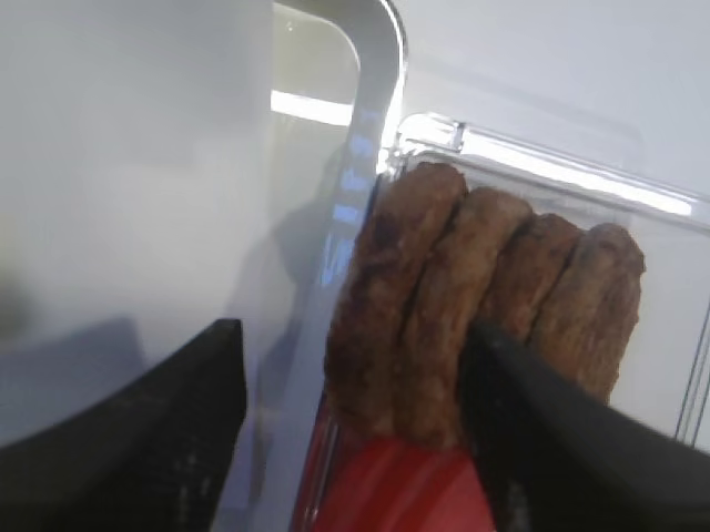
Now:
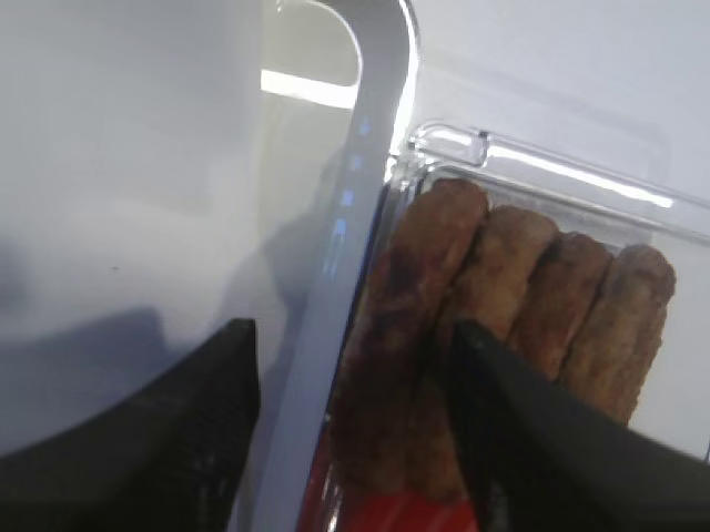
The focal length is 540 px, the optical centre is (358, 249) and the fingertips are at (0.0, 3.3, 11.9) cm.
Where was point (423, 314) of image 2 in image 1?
[403, 267]
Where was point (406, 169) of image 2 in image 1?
[395, 157]
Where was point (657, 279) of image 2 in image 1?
[619, 250]
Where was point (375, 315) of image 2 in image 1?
[362, 267]
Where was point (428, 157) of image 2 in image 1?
[413, 145]
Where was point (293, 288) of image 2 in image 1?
[300, 268]
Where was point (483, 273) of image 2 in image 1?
[458, 239]
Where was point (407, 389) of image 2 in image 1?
[394, 338]
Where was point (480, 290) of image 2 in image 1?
[455, 253]
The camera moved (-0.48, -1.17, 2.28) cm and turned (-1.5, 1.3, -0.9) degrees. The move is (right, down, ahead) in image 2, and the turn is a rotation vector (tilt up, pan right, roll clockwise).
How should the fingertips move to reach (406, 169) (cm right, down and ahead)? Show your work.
In image 1: (395, 157)
Lens distortion: small
Without the rotation = (395, 157) rotated by (1.5, -1.3, 0.9) degrees = (384, 143)
Shift in y = 143 − 169 = -26 px
Pixels from centre = 143 − 249 = -106 px
Depth = (focal length × move down − pixels from centre × move ahead) / shift = (540 × (-1.17) − (-106) × 2.28) / (-26) = (-631.8 − (-241.68)) / (-26) = -390.12 / (-26) = 15.0 cm
Right of the camera = (x − centre x) × depth / focal length = (406 − 358) × 15.0 / 540 = 1.3 cm
Down from the camera = (y − centre y) × depth / focal length = (169 − 249) × 15.0 / 540 = -2.2 cm
From the fingertips = (right, down, depth) − fingertips = (1.3, -2.2, 15.0) − (0.0, 3.3, 11.9) = (1.3, -5.5, 3.1) cm
Would closing now pinch that exact spot? no
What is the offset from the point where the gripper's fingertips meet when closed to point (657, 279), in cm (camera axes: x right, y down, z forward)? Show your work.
In image 1: (619, 250)
Lens distortion: small
Without the rotation = (619, 250) rotated by (1.5, -1.3, 0.9) degrees = (604, 240)
Shift in x = 604 − 657 = -53 px
Pixels from centre = 604 − 358 = 246 px
Depth = (focal length × move right − pixels from centre × move ahead) / shift = (540 × (-0.48) − 246 × 2.28) / (-53) = (-259.2 − 560.88) / (-53) = -820.08 / (-53) = 15.5 cm
Right of the camera = (x − centre x) × depth / focal length = (657 − 358) × 15.5 / 540 = 8.6 cm
Down from the camera = (y − centre y) × depth / focal length = (279 − 249) × 15.5 / 540 = 0.9 cm
From the fingertips = (right, down, depth) − fingertips = (8.6, 0.9, 15.5) − (0.0, 3.3, 11.9) = (8.6, -2.4, 3.6) cm
Would closing now pinch that exact spot? no
